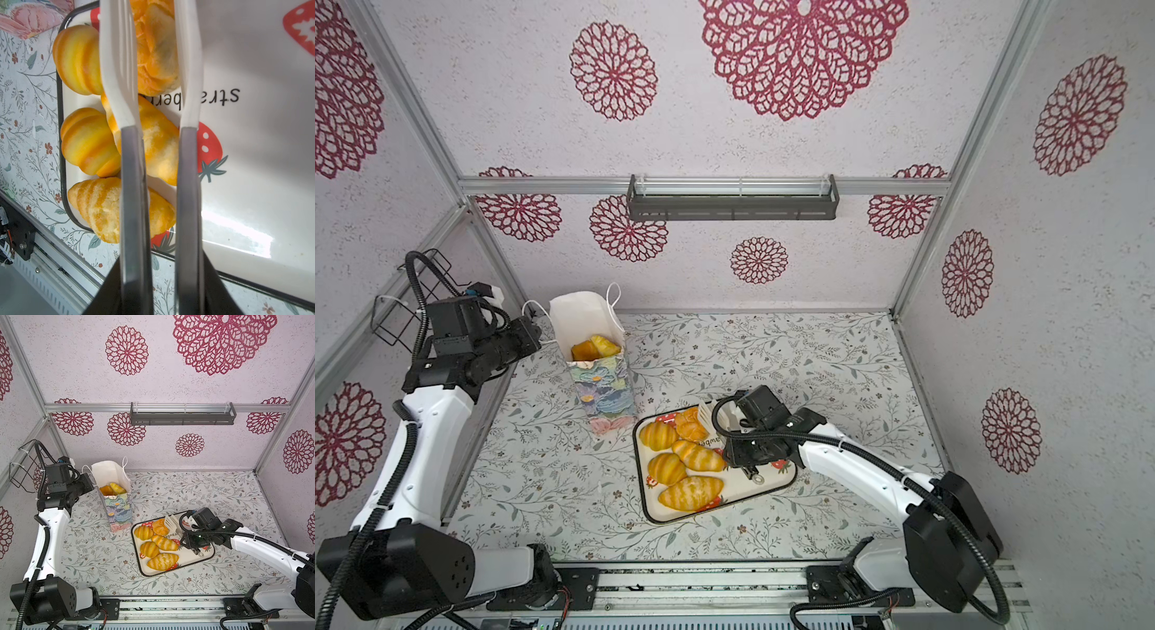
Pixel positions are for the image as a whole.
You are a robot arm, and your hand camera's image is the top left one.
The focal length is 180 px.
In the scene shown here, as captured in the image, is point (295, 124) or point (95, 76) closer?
point (295, 124)

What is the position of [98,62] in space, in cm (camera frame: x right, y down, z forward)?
(-6.1, -9.3, 18.4)

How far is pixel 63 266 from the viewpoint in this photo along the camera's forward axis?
31.0cm

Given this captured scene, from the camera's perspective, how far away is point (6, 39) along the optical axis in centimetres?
31.6

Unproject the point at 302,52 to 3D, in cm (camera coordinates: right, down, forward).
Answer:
(11.4, -7.7, 13.3)

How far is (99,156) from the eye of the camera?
0.644 feet

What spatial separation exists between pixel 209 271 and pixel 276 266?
0.130m

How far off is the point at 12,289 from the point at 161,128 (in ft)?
1.613

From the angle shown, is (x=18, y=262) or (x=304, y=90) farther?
(x=18, y=262)

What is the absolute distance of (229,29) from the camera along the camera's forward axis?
15.4 cm

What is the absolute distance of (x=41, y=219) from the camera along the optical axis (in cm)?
32.7

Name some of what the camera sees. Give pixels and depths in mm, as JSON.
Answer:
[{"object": "round flaky roll", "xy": [156, 54], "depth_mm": 136}, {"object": "strawberry tray", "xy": [295, 136], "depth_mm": 141}]

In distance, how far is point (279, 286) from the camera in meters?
0.154

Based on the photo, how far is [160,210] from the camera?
0.582 feet

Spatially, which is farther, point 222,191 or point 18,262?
point 18,262

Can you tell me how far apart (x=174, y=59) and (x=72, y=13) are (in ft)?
0.560

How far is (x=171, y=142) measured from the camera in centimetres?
16.3
